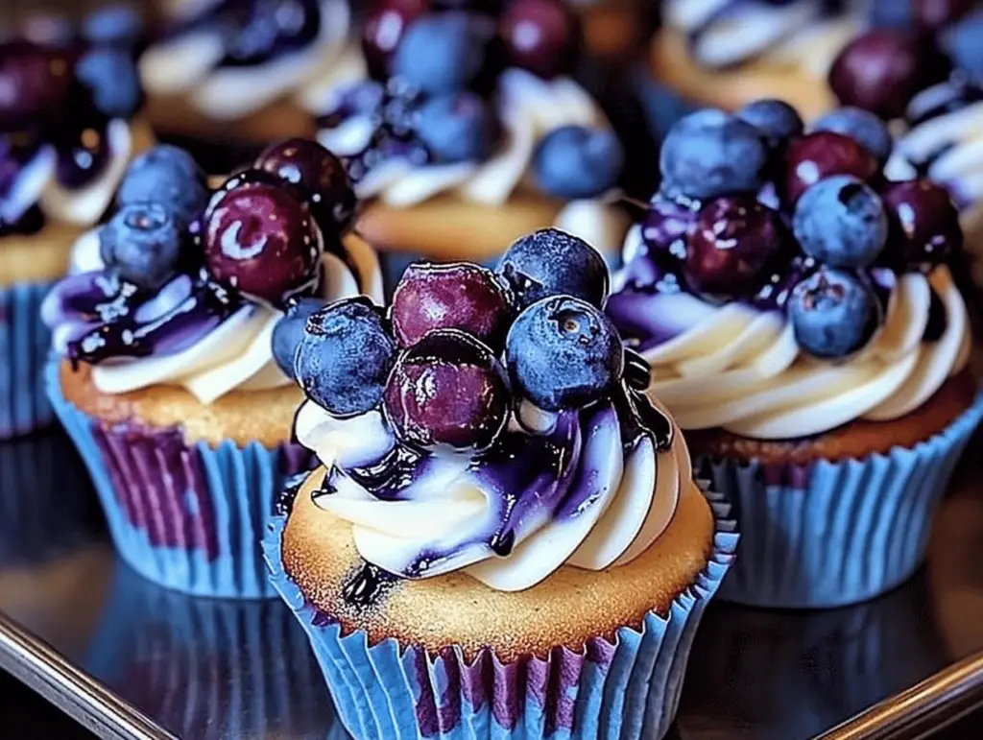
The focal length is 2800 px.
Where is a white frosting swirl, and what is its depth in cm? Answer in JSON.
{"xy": [473, 510], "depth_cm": 42.0}
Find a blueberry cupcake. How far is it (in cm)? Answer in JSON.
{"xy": [494, 509], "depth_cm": 41.9}
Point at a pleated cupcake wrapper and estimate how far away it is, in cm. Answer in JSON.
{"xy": [182, 500], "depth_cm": 49.3}
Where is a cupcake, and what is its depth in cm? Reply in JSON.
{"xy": [200, 352], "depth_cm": 47.9}
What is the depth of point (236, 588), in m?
0.496
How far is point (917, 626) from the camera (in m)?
0.489
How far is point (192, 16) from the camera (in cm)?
63.8
